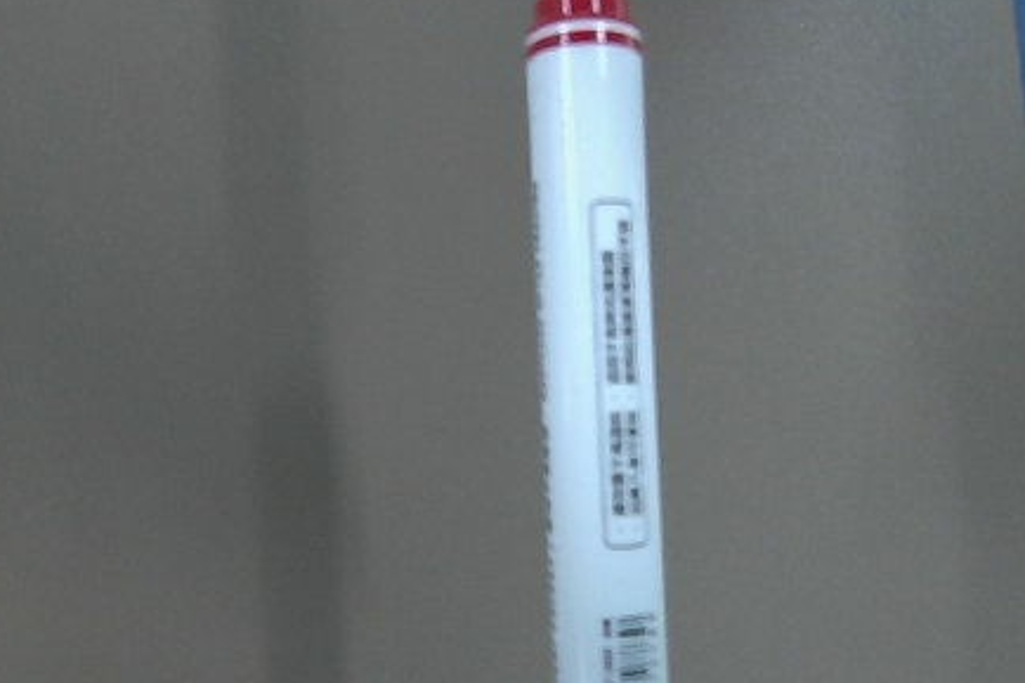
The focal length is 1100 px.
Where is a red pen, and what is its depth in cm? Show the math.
Pixel: (596, 410)
Endpoints: (548, 470), (659, 465)
Size in pixels = √((659 - 548)² + (470 - 465)²) = 111 px
Actual size ≈ 1.4 cm
Depth = focal length × actual size / size in pixels = 1100 × 1.4 / 111 = 13.9 cm
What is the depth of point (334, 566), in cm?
24.2
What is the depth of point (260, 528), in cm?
24.1
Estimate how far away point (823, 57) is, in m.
0.265
